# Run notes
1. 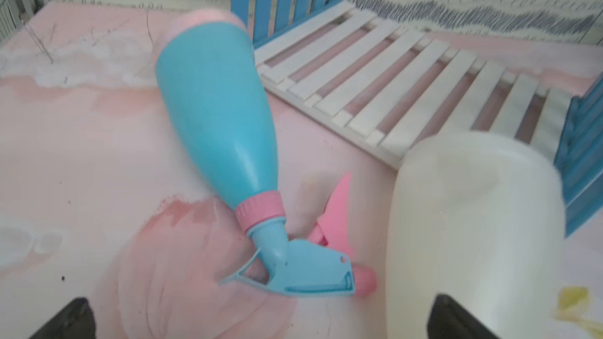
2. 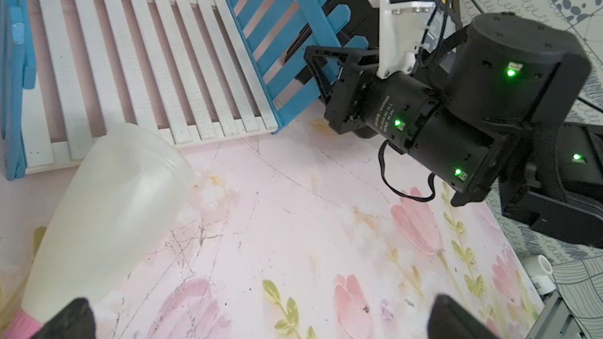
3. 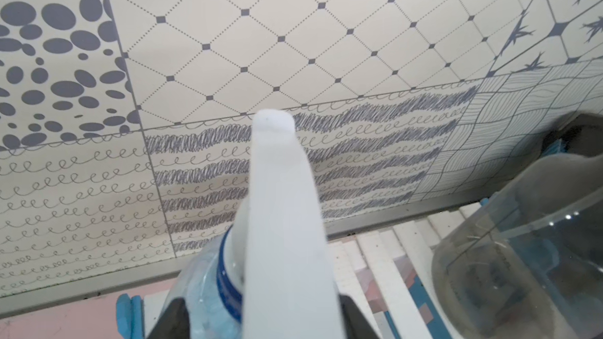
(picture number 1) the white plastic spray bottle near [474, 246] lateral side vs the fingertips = Right
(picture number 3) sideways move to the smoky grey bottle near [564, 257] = 14cm right
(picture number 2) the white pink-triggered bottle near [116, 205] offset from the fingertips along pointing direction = 13cm
